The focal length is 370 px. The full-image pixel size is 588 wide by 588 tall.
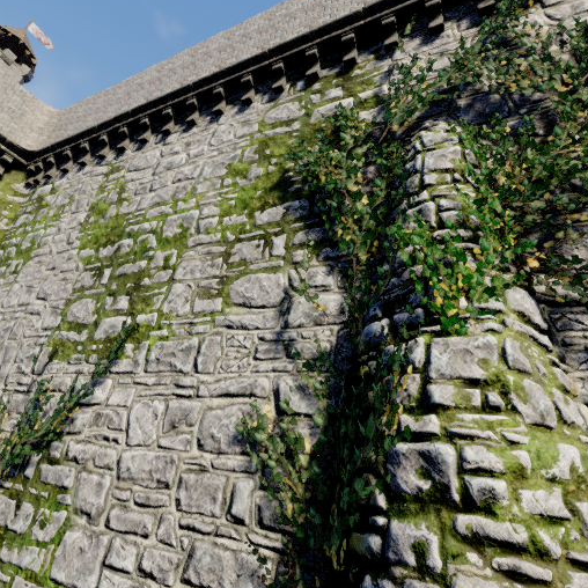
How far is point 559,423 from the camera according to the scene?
373cm

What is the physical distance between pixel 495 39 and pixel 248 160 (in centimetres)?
563

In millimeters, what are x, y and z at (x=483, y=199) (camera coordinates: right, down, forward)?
(2567, -1295, 4920)

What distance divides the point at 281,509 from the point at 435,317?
3296 mm

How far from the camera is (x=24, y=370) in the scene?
9221mm

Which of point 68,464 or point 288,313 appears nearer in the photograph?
point 288,313

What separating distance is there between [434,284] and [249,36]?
1043cm

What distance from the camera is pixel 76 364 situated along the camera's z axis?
8.45 metres

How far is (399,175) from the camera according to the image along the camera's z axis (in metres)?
6.18

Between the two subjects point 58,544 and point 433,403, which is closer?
point 433,403

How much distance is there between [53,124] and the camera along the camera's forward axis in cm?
1502

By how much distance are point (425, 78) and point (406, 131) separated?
105 cm

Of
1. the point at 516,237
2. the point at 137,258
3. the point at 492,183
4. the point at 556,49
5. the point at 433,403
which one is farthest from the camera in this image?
the point at 137,258

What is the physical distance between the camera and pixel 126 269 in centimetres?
918

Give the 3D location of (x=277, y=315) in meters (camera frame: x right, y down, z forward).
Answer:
(-0.29, 0.35, 6.59)

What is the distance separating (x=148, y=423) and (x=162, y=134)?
888cm

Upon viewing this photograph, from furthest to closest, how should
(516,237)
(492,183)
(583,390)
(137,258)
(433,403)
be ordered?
(137,258)
(492,183)
(516,237)
(583,390)
(433,403)

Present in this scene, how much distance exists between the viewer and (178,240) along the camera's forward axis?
8.76 meters

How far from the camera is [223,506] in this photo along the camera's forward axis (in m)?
5.61

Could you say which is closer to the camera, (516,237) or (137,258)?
(516,237)

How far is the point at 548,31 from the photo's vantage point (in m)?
6.53

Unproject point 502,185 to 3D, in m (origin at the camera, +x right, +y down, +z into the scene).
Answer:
(3.07, -1.61, 5.32)

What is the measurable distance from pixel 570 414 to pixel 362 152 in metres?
5.58
